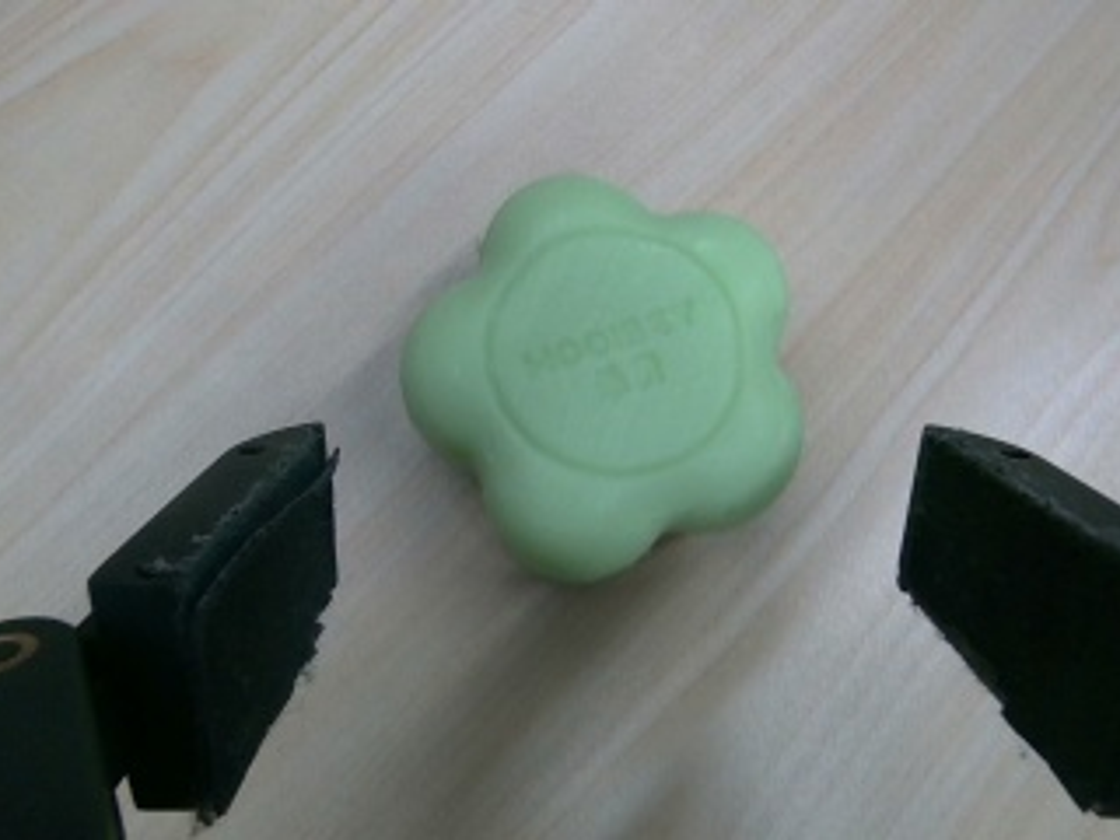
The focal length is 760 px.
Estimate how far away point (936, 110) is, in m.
0.163
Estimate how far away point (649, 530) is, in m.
0.112
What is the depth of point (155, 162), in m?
0.157
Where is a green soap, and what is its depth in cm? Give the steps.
Pixel: (596, 386)
Opposite edges: (498, 212), (734, 520)
Size in the image = sqrt((734 - 498)^2 + (520 - 212)^2) = 388 px
True size: about 6.1 cm
Depth = focal length * true size / size in the image = 760 * 6.1 / 388 = 11.9 cm
